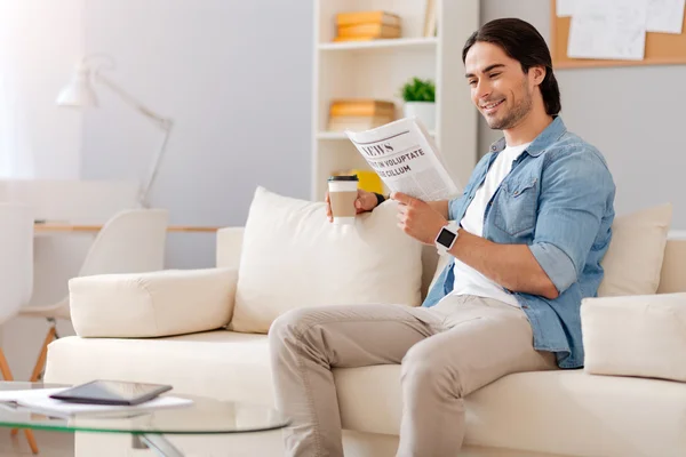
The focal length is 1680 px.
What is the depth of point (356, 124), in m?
6.58
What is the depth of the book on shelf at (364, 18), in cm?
662.8
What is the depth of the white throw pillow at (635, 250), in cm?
406.8
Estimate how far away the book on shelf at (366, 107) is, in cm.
659.0
